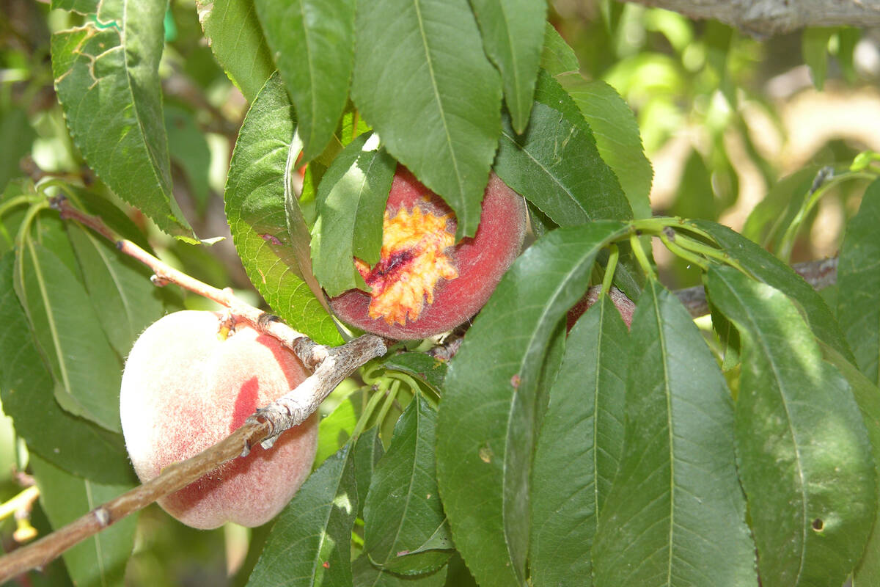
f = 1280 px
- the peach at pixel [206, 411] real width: 6 centimetres
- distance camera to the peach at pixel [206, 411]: 37 centimetres
